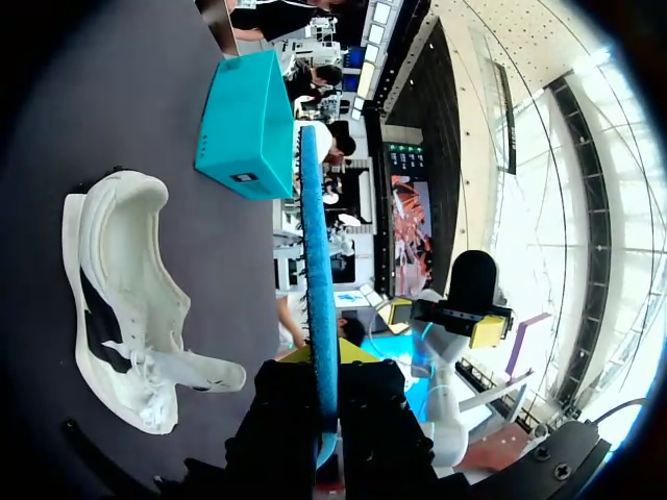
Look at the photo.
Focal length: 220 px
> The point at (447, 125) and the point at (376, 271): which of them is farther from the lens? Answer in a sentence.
When the point at (447, 125) and the point at (376, 271) are compared by camera distance, the farther is the point at (376, 271).
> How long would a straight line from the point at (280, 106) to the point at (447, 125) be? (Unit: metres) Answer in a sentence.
The real-world distance between the point at (280, 106) and the point at (447, 125) is approximately 6.48 meters.
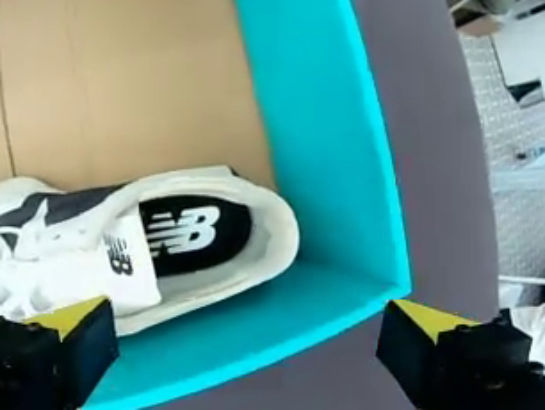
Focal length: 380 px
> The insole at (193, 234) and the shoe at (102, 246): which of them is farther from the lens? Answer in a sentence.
When the insole at (193, 234) and the shoe at (102, 246) are compared by camera distance, the farther is the insole.
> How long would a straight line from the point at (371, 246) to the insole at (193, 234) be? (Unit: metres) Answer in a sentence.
The real-world distance between the point at (371, 246) and the insole at (193, 234) is approximately 0.12 meters.
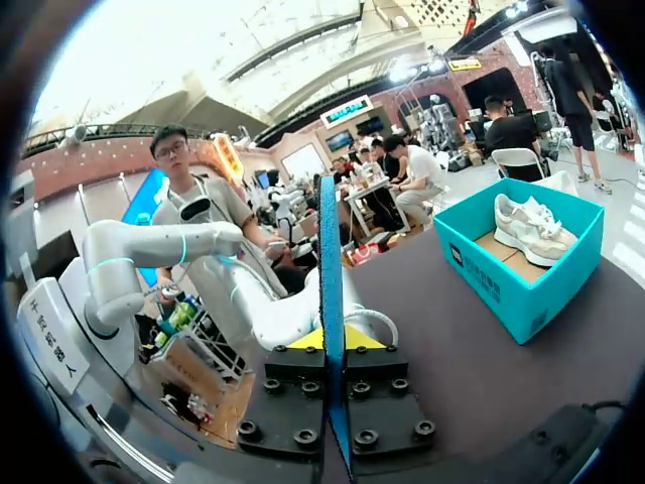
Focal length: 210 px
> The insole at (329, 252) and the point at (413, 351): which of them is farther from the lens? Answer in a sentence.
When the insole at (329, 252) and the point at (413, 351) are compared by camera distance, the farther is the point at (413, 351).
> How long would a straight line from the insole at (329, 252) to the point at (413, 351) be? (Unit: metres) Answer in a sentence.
The real-world distance between the insole at (329, 252) and the point at (413, 351) is approximately 0.38 meters.
